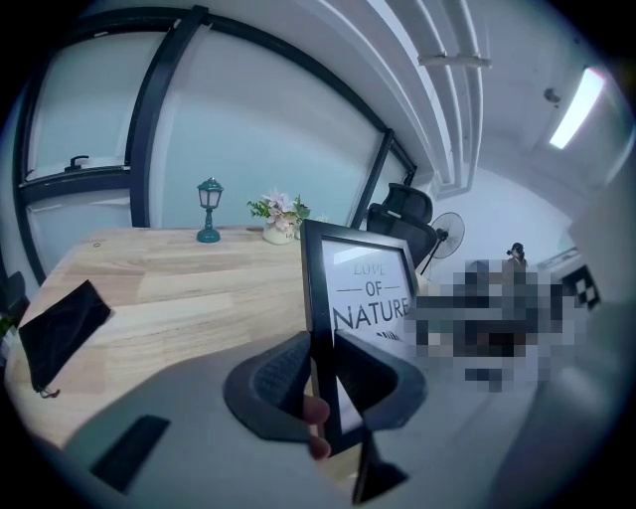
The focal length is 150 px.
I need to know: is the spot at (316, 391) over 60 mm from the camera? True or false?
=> True.
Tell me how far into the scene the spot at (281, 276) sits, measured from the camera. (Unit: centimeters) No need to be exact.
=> Depth: 38 cm.
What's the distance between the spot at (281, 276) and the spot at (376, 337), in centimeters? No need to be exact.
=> 30 cm or so.
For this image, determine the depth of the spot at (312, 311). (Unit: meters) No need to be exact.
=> Depth: 0.11 m.
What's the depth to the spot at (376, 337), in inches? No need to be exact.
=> Maybe 5 in.
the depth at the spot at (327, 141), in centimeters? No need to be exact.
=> It's 95 cm away.
